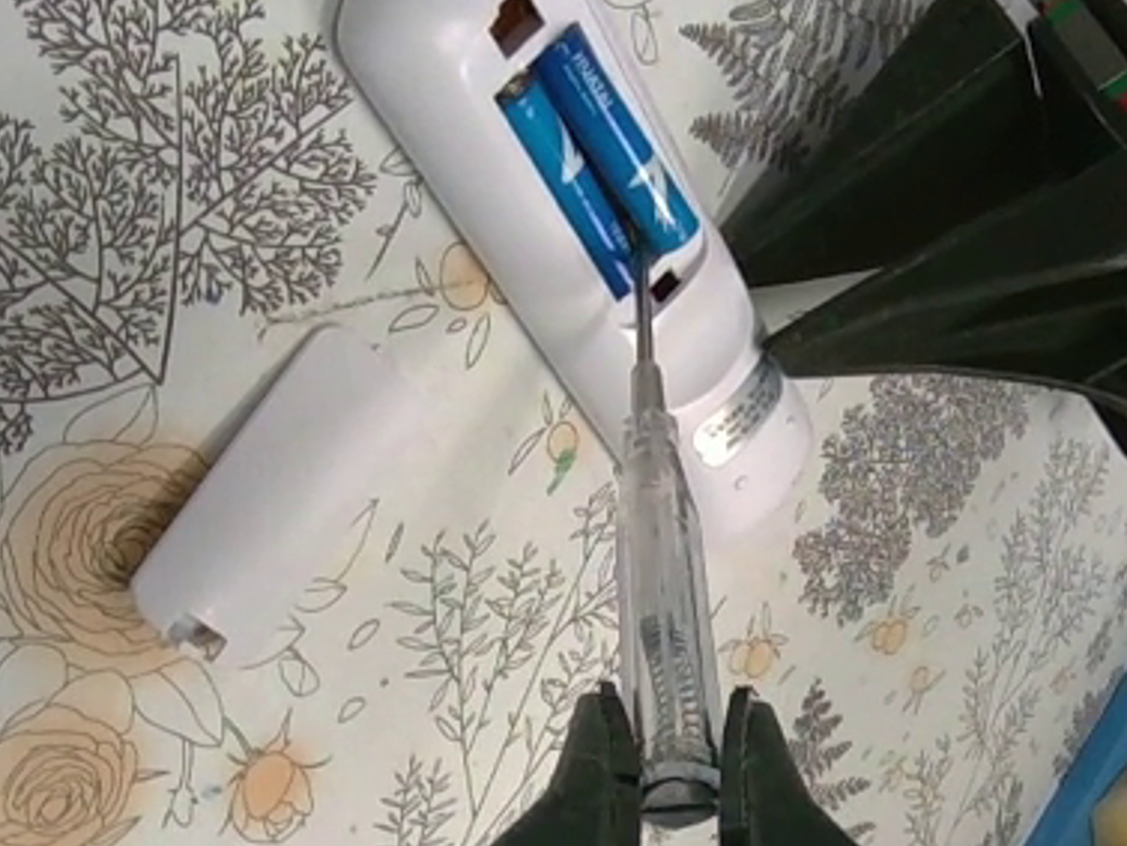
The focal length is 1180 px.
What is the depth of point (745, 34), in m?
0.251
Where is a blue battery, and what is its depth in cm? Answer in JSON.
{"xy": [611, 133], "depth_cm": 20.7}
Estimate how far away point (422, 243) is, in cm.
21.3
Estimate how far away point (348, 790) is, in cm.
23.5
